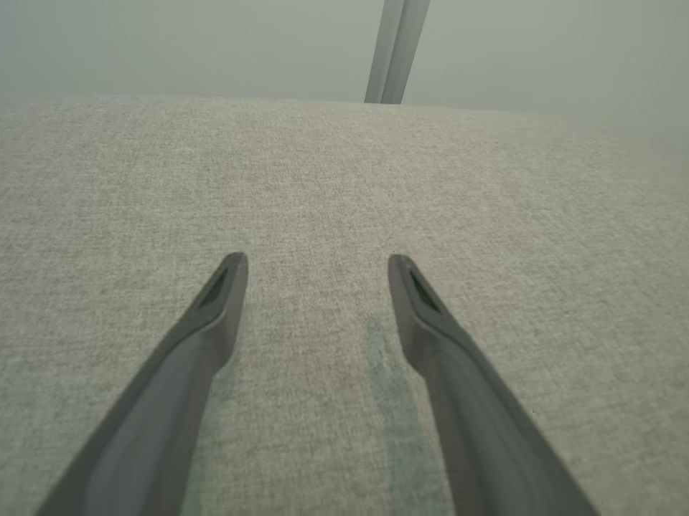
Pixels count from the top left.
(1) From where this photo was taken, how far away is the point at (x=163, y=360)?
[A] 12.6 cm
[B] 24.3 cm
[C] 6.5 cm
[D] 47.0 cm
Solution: C
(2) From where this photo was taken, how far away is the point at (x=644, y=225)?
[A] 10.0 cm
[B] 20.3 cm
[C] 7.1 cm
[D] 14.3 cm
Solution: B
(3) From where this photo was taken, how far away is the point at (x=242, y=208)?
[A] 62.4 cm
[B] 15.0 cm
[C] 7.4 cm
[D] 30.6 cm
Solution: B
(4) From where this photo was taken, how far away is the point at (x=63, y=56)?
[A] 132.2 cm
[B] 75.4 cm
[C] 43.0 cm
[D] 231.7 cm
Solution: C
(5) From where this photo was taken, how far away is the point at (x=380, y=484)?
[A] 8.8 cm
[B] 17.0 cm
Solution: A
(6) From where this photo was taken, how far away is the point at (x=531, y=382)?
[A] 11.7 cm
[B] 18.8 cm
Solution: A
